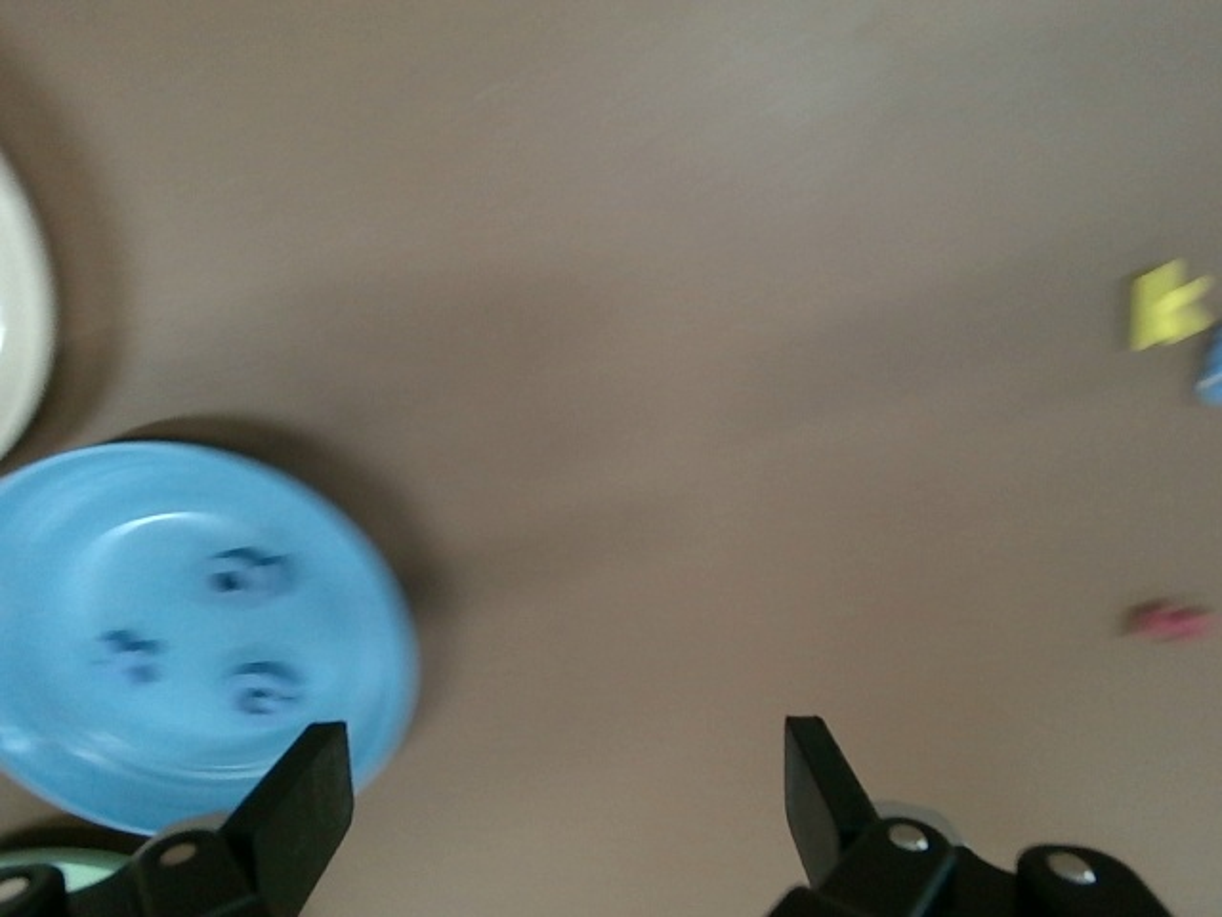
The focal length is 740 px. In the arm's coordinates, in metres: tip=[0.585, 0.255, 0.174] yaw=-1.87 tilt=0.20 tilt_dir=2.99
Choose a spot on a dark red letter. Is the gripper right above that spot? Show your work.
Dark red letter: pixel (1177, 625)
Where the gripper would land: (574, 474)
Offset right in the image ≈ 0.307 m
Offset up in the image ≈ -0.093 m
Image right, in the arm's axes = (cos(yaw), sin(yaw)) = (cos(-1.87), sin(-1.87)) = (-0.295, -0.956)
Image up, in the arm's axes = (-sin(yaw), cos(yaw)) = (0.956, -0.295)
Move = offset right * image right + offset up * image up = 0.307 * (-0.295, -0.956) + (-0.093) * (0.956, -0.295) = (-0.179, -0.266) m
Goal = tip + move = (0.585, 0.255) + (-0.179, -0.266) = (0.406, -0.011) m
Distance to move = sqrt((-0.179)^2 + (-0.266)^2) = 0.321 m
Lined up (within 0.02 m)? 0.321 >= 0.02, so no
